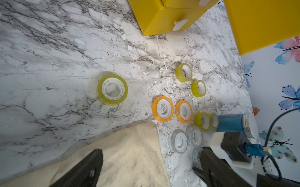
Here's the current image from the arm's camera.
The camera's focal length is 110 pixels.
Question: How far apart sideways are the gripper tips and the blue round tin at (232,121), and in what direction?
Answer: right 0.232 meters

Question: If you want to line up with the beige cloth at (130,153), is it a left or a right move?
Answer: left

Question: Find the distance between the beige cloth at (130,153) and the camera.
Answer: 0.176 meters

